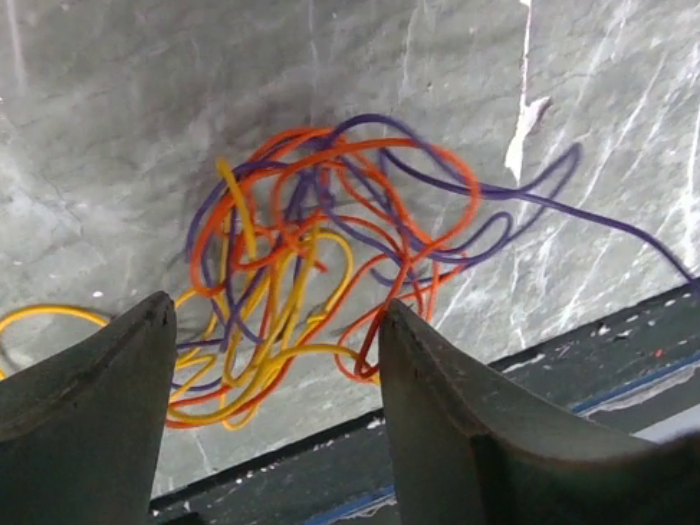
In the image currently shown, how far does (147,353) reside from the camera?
11.7cm

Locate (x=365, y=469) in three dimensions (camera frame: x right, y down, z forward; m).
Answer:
(0.007, 0.102, 0.312)

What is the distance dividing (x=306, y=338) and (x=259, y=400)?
33 mm

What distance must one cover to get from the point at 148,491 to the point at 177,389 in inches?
4.24

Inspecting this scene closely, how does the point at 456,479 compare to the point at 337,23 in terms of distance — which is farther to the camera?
the point at 337,23

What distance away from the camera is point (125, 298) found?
0.19 m

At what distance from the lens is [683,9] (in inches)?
8.23

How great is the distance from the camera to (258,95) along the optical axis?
0.553ft

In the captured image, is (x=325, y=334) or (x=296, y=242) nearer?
(x=296, y=242)

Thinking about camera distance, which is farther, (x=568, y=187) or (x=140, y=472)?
(x=568, y=187)

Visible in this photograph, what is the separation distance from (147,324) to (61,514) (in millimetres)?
45

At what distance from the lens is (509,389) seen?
9.4 cm

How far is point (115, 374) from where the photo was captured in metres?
0.10

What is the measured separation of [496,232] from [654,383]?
18.7 cm

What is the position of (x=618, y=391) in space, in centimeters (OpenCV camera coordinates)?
(14.9, 7.2, 36.0)

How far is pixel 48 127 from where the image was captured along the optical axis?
5.95 inches

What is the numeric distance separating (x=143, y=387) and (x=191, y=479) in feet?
0.56

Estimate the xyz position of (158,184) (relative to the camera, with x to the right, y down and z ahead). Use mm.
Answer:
(-55, -22, 173)

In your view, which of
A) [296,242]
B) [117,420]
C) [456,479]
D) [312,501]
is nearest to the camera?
[456,479]

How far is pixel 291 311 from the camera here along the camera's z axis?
0.716 ft

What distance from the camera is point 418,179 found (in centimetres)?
21.0

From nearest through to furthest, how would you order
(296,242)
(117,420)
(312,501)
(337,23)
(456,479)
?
(456,479) → (117,420) → (337,23) → (296,242) → (312,501)

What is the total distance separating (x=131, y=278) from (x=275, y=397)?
89 mm
